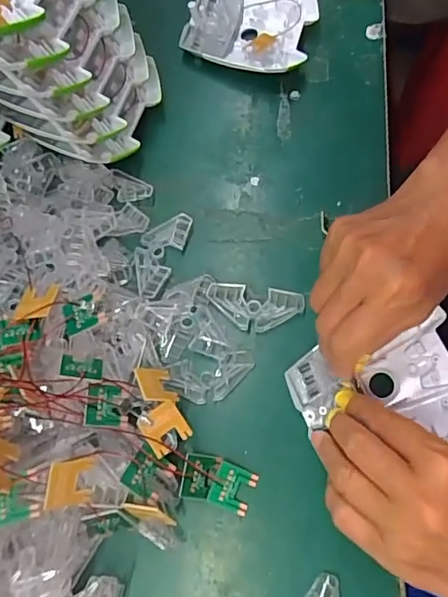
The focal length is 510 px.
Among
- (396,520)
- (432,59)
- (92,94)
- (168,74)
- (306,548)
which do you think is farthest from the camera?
(432,59)

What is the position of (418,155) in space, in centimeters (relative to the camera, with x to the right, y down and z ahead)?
(34.0, -25.3, 83.6)

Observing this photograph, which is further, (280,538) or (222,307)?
(222,307)

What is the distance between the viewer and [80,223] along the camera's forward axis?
368mm

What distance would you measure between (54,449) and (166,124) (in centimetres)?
26.1

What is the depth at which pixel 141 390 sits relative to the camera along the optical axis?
0.322 m

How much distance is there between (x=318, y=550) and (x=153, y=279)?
0.203m

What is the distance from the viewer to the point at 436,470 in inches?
9.38

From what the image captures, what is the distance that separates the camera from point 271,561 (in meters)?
0.318

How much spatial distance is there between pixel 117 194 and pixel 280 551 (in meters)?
0.268

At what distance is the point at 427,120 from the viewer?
2.636 feet

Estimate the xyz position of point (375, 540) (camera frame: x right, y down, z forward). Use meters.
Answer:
(0.075, 0.116, 0.256)

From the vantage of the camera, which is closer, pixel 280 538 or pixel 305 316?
pixel 280 538

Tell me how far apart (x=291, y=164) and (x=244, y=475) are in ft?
0.753

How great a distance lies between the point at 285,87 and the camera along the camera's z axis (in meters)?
0.410

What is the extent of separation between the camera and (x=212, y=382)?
0.348 m

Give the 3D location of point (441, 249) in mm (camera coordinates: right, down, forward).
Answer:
(121, -28, 270)

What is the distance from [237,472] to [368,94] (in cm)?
30.9

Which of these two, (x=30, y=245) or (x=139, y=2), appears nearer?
(x=30, y=245)

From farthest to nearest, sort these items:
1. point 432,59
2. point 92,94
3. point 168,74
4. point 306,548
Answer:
point 432,59 > point 168,74 > point 92,94 > point 306,548

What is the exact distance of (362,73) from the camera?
1.339 ft

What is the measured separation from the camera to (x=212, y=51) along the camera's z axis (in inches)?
16.69

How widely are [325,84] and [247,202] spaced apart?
132mm
